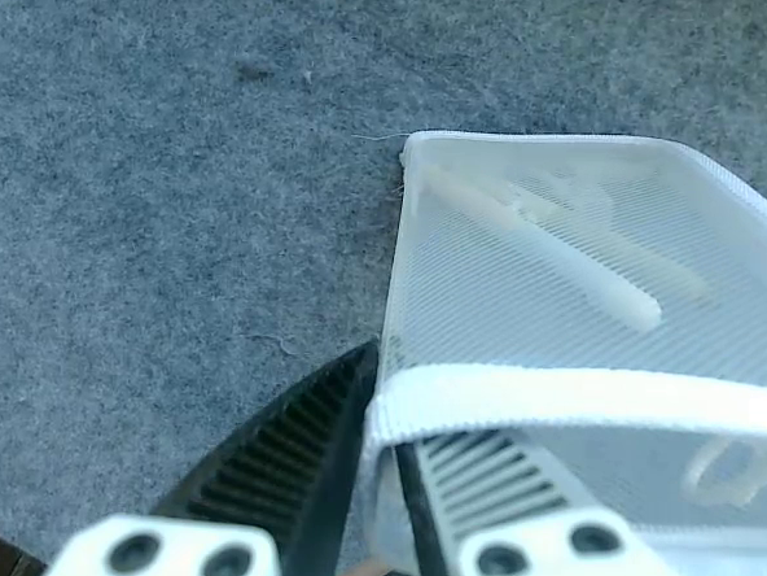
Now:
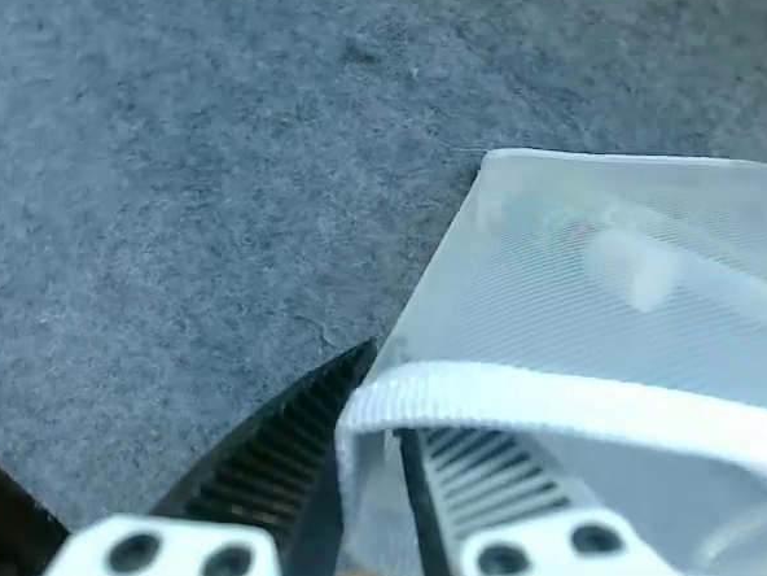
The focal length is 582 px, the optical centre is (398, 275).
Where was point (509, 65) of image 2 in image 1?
[397, 45]
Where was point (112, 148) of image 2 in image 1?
[46, 220]
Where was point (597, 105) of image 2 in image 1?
[490, 62]
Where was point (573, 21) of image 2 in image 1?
out of view
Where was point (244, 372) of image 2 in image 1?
[217, 402]
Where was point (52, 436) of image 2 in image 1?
[57, 506]
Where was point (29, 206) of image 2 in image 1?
out of view
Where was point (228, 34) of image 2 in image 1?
[126, 86]
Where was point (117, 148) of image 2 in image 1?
[50, 219]
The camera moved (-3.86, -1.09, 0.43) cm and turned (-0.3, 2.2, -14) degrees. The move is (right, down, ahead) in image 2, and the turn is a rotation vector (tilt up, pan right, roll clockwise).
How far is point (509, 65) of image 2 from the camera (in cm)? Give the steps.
Same point in image 1: (397, 45)
Lens distortion: small
With the camera's turn undone = (397, 45) rotated by (0.3, -2.2, 14) degrees = (431, 46)
Disparity in x = 431 - 509 = -78 px
Pixels from centre = 431 - 398 = 33 px
Depth = (focal length * move right - pixels from centre * move ahead) / disparity = (582 * (-3.86) - 33 * 0.43) / (-78) = (-2246.52 - 14.19) / (-78) = -2260.71 / (-78) = 29.0 cm
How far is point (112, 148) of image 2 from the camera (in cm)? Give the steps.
Same point in image 1: (46, 220)
Lens distortion: small
With the camera's turn undone = (46, 220) rotated by (0.3, -2.2, 14) degrees = (40, 127)
Disparity in x = 40 - 112 = -72 px
Pixels from centre = 40 - 398 = -358 px
Depth = (focal length * move right - pixels from centre * move ahead) / disparity = (582 * (-3.86) - (-358) * 0.43) / (-72) = (-2246.52 - (-153.94)) / (-72) = -2092.58 / (-72) = 29.1 cm
